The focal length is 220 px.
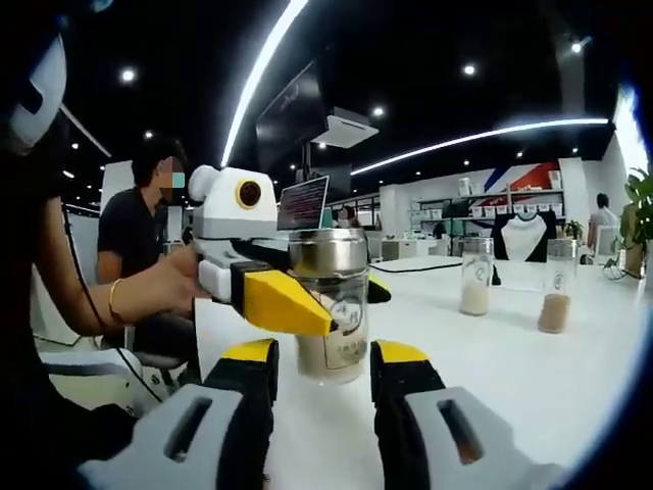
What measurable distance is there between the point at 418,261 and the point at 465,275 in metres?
0.67

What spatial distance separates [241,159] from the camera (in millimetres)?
4722

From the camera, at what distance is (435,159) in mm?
4679

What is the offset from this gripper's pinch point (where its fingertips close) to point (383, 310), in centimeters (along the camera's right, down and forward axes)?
(8.8, 5.5, 21.3)

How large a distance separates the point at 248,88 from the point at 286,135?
5.807ft

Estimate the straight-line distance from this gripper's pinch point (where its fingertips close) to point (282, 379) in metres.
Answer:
0.09

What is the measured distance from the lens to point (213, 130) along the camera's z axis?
3.21m

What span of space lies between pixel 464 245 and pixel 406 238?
12.298ft

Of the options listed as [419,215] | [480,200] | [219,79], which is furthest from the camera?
[419,215]

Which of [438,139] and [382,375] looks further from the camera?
[438,139]

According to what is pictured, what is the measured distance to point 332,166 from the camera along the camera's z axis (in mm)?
2108

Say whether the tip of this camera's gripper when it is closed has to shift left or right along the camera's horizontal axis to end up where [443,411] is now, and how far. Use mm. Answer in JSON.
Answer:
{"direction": "right", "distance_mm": 29}

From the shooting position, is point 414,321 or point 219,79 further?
point 219,79

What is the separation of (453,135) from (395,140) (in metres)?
1.25

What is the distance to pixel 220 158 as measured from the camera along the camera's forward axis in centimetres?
435.4

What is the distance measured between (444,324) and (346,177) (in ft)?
6.41

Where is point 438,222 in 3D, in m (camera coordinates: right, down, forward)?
(2.903, -0.584, 4.902)

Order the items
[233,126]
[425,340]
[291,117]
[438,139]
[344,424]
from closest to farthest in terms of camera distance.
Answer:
[344,424] → [425,340] → [291,117] → [233,126] → [438,139]

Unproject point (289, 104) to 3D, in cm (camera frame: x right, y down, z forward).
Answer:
(-15.3, -62.6, 80.6)

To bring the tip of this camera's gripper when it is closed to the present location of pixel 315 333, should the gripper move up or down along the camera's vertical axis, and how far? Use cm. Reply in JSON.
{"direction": "up", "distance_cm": 1.9}

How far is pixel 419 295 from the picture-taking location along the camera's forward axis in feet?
1.35

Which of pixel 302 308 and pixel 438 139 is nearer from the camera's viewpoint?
pixel 302 308

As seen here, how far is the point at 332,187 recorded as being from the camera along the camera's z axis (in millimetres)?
2060

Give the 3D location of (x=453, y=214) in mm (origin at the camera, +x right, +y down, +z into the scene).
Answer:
(2316, -538, 3322)

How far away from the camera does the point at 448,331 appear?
23.5 cm

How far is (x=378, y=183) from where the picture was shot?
18.546ft

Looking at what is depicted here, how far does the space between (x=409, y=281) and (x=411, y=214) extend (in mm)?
5393
